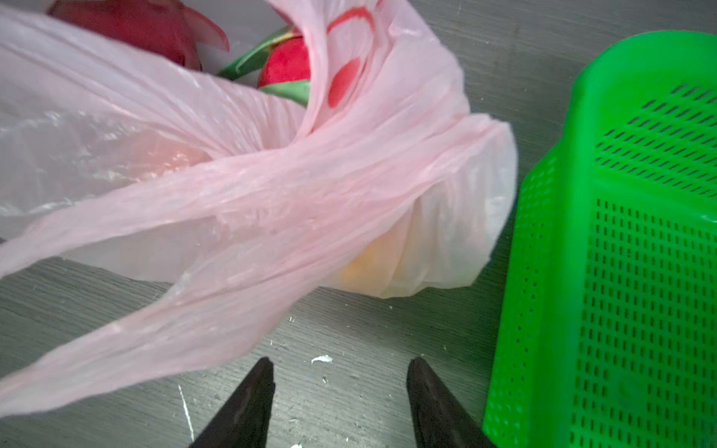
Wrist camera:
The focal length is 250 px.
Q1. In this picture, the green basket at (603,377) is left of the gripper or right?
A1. right

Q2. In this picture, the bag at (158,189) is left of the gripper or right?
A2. left

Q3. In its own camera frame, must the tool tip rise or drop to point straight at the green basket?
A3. down

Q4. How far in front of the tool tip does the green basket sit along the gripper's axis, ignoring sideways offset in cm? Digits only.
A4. 6.0

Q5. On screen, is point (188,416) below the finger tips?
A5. yes

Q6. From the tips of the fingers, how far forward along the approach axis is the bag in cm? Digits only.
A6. 2.4

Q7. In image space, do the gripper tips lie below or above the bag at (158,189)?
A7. below

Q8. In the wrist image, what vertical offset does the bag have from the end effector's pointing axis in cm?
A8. 5.8 up

